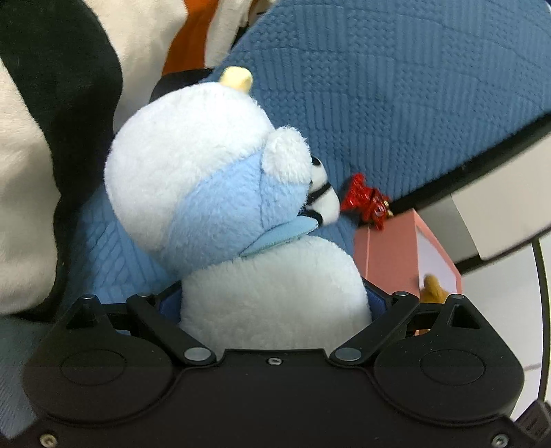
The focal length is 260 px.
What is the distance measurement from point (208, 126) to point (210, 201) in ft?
0.110

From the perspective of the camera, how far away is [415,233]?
372mm

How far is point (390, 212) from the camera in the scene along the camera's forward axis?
42.3 centimetres

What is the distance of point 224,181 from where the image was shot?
105mm

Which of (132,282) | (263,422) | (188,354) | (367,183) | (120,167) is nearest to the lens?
(263,422)

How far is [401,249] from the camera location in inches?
14.97

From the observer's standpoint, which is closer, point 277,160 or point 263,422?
point 263,422

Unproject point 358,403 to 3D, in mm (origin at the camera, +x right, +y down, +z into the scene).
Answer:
(18, 40, 45)

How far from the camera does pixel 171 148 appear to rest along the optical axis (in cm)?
10.4

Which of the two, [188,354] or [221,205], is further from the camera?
[221,205]

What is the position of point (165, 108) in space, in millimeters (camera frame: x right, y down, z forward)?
(-52, -53, 104)

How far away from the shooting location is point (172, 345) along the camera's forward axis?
0.212 feet

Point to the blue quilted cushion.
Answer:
(395, 103)

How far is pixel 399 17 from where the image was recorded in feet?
0.673

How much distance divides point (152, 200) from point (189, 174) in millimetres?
20

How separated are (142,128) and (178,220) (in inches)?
1.86

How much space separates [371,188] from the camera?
412mm
